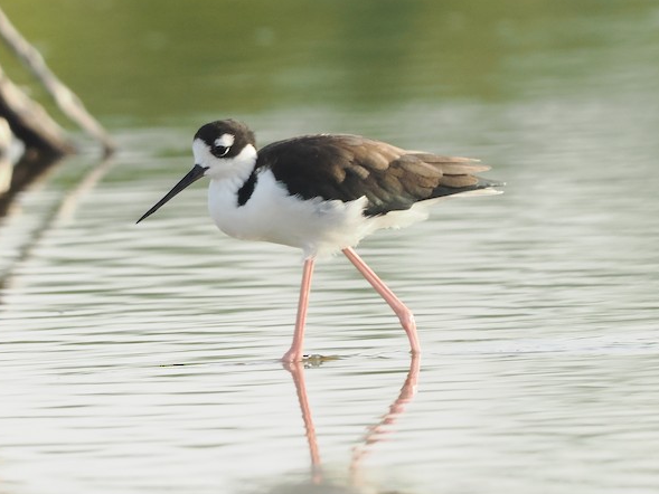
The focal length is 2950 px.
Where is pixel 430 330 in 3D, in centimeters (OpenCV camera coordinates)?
(40, 34, 1189)

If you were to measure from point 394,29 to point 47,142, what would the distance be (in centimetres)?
830

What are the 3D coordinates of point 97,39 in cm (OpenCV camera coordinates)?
(-225, -202, 2873)

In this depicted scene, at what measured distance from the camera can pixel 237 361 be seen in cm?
1132

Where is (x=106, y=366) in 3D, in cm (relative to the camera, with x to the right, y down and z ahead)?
(-85, 46, 1128)

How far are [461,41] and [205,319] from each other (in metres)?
15.0

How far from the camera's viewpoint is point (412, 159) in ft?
37.9

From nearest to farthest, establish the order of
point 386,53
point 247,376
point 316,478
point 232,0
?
point 316,478, point 247,376, point 386,53, point 232,0

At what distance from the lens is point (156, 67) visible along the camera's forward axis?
1023 inches

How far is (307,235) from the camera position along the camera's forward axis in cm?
1137

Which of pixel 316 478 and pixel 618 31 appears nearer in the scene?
pixel 316 478

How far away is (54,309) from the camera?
515 inches

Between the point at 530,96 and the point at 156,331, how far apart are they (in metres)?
10.6

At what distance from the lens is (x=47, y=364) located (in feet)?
37.5

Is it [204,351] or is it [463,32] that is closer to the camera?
[204,351]

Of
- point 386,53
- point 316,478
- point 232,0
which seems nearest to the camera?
point 316,478

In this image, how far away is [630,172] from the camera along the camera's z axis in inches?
689

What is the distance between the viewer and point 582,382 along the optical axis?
10411 mm

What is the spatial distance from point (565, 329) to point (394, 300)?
2.36 feet

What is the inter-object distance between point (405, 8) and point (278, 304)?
1762cm

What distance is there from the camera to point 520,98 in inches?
875

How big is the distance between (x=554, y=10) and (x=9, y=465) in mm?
20953

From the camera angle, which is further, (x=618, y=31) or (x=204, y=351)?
(x=618, y=31)
